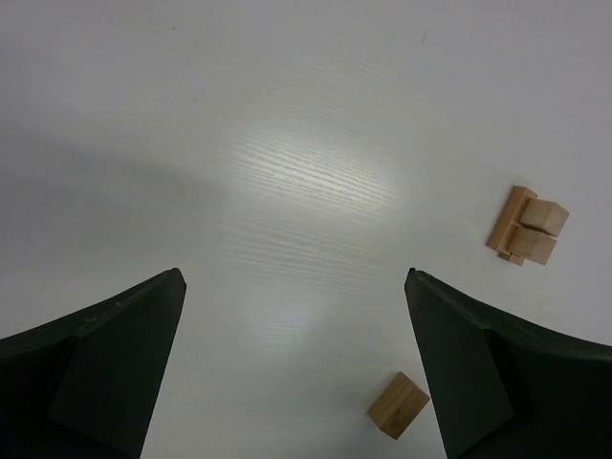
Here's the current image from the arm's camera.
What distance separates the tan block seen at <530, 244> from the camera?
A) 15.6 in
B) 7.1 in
A)
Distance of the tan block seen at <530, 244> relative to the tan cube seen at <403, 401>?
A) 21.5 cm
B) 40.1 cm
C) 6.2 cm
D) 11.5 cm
A)
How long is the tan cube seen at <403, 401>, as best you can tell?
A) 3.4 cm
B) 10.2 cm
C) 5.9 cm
C)
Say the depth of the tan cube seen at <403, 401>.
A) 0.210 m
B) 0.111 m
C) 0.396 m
C)
